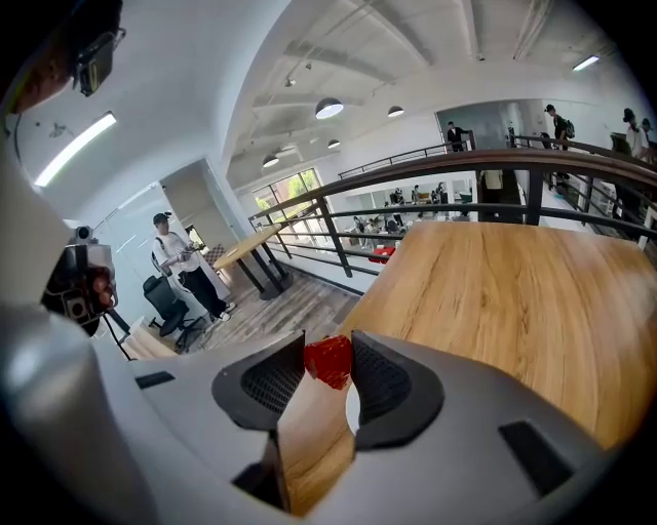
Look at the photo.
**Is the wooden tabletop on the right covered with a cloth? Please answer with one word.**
No

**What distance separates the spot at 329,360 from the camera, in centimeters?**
about 9.6 cm

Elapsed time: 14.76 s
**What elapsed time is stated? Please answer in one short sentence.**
The stated elapsed time is 14.76 s.

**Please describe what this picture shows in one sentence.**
A gripper with black fingers holds a small red object near a wooden table on an upper level with dark railings, while several people stand in the bright, white-walled interior.

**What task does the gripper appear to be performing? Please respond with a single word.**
Grasping

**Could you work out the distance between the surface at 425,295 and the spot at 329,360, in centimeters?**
about 32.5 cm

